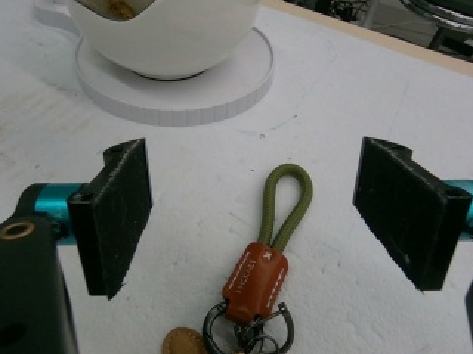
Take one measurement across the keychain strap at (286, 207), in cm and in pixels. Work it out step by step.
Real span ≈ 2.5 cm
Edges: (263, 196), (303, 216)
Span in the image = √((303 - 263)² + (216 - 196)²) = 45 px
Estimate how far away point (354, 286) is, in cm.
16.4
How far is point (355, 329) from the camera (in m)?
0.15
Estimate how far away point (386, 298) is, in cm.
16.1
